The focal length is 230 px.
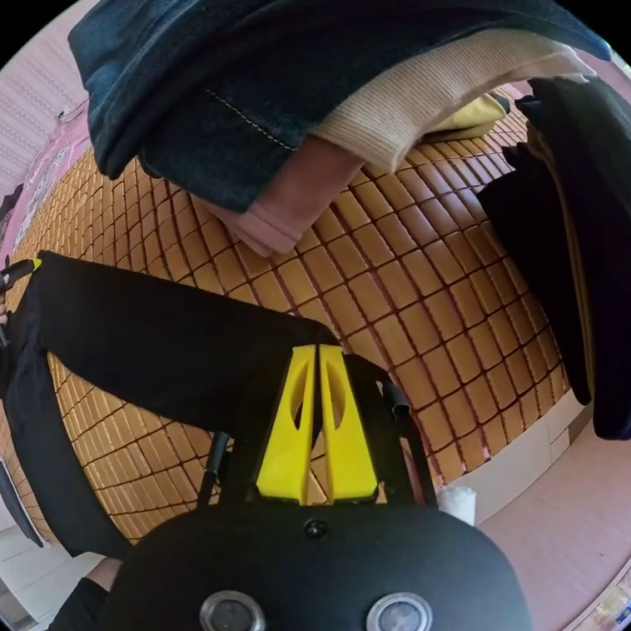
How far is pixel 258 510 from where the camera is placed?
1.63 inches

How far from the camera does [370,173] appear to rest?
0.623ft

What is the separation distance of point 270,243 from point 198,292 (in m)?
0.082

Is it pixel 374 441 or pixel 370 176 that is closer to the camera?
pixel 374 441

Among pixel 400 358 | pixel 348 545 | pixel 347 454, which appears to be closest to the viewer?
pixel 348 545

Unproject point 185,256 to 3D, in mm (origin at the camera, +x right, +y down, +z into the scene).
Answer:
(-119, -57, 195)

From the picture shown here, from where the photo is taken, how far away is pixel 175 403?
0.556ft

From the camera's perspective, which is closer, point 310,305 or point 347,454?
point 347,454

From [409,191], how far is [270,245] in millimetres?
134

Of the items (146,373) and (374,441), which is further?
(146,373)

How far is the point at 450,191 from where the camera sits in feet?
0.594

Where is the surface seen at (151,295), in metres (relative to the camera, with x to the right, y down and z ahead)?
(-0.151, -0.023, 0.186)

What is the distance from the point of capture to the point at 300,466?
5.8 centimetres

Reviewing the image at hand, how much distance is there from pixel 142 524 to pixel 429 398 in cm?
33.9

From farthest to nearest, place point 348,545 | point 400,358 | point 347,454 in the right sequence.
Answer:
point 400,358 → point 347,454 → point 348,545

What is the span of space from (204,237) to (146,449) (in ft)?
0.690

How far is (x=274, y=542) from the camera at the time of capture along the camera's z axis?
35mm

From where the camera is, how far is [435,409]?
0.152 m

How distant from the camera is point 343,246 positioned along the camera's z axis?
0.593ft

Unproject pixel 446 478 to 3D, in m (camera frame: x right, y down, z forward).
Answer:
(0.108, 0.128, 0.141)

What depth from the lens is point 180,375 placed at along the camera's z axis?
171mm

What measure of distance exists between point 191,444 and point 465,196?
333 mm

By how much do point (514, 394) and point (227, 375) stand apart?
23.8 centimetres
